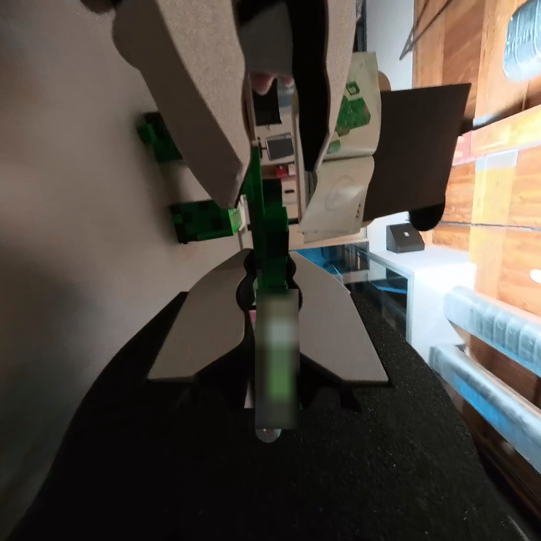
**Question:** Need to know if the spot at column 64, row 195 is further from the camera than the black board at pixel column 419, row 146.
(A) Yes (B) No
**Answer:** (B) No

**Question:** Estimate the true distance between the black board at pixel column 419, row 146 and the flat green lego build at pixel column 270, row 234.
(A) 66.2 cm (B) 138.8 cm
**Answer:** (A) 66.2 cm

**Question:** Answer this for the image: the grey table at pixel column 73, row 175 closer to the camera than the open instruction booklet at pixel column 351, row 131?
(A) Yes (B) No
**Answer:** (A) Yes

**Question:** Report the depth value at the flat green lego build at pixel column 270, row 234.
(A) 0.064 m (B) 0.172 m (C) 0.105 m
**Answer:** (C) 0.105 m

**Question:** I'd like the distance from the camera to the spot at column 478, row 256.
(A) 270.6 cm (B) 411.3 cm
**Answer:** (A) 270.6 cm

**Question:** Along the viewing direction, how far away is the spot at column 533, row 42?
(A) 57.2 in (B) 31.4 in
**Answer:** (A) 57.2 in

